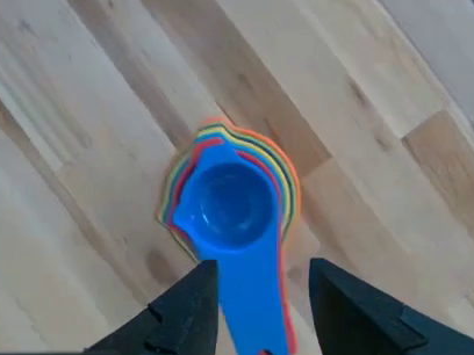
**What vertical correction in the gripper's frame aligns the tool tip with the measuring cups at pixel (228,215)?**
Down by 0.022 m

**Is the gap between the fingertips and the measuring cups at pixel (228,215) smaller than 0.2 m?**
Yes

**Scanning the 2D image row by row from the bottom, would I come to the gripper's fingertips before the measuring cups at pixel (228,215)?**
Yes

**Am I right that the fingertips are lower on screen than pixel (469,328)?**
No

